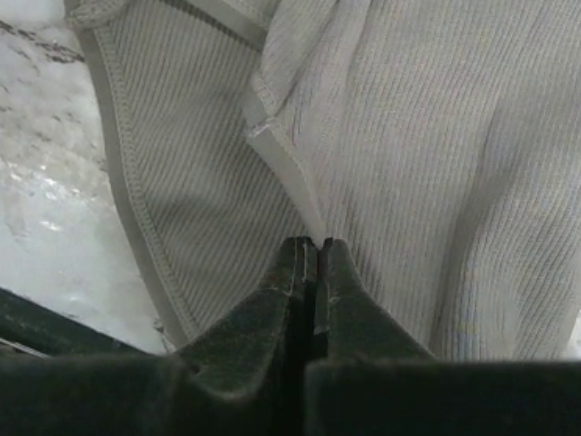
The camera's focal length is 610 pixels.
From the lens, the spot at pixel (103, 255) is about 7 inches away.
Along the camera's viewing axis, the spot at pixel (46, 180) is 7 inches out.
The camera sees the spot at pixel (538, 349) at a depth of 7 inches.
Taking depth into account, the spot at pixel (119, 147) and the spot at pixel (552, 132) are 5 inches apart.
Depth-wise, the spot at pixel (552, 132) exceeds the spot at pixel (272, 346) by 3 inches.
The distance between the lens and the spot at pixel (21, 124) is 7 inches.
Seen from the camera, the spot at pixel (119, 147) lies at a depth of 7 inches.
